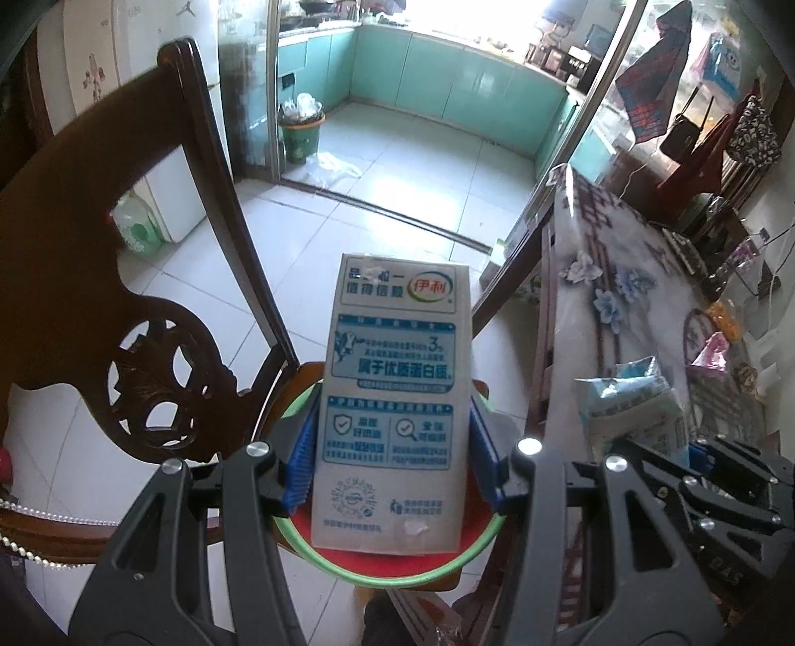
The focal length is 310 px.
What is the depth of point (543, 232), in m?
0.607
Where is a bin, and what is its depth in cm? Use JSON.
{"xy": [388, 572], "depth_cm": 22.1}
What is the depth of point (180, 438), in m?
0.249
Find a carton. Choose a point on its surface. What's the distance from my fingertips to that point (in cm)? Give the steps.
Where the fingertips would meet: pixel (395, 391), depth ≈ 13.1 cm
Carton: pixel (392, 402), depth ≈ 9.7 cm
Ahead = object depth - fingertip depth = 9.7 - 13.1 = -3.4 cm
Right of the fingertips ≈ -0.1 cm
Down from the fingertips ≈ -0.5 cm
Total distance = sqrt(ahead^2 + right^2 + down^2) = sqrt((-3.4)^2 + (-0.1)^2 + (-0.5)^2) = 3.4 cm
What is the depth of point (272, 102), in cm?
105.7
